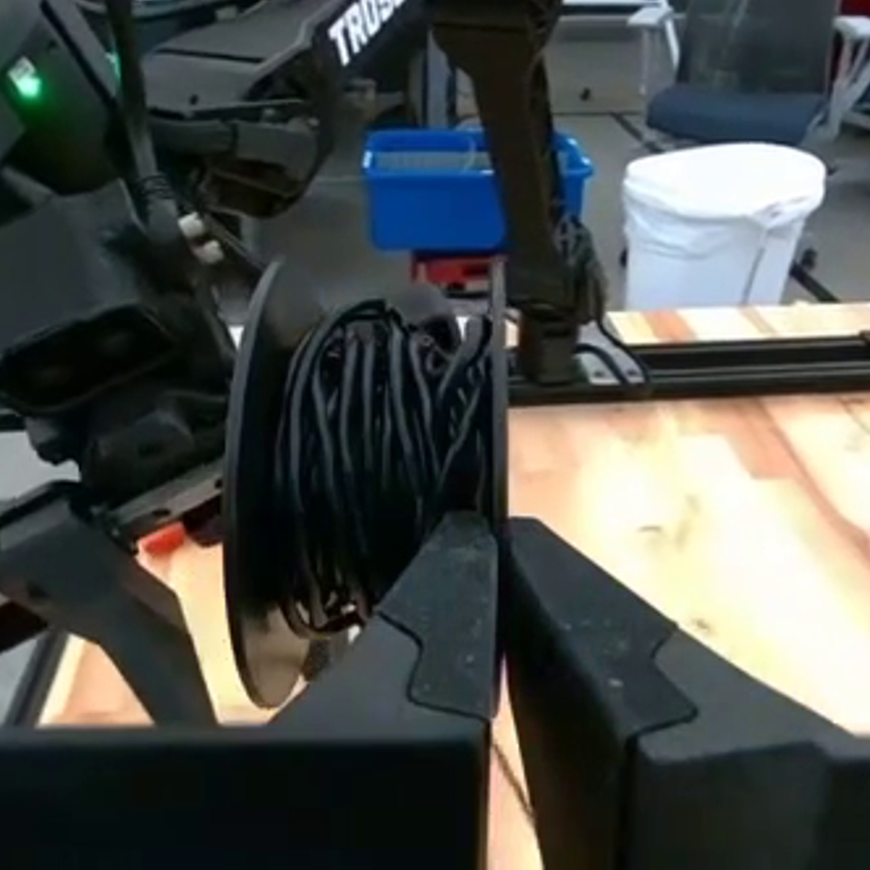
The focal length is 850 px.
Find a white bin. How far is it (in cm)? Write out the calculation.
Location: (719, 200)
Opposite edges: (624, 226), (803, 226)
Apparent span = 803 - 624 = 179 px
Real span: about 38.6 cm
Distance = focal length * real span / apparent span = 850 * 38.6 / 179 = 183.3 cm
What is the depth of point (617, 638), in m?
0.07
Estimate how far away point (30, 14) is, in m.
0.23
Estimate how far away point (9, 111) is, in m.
0.22
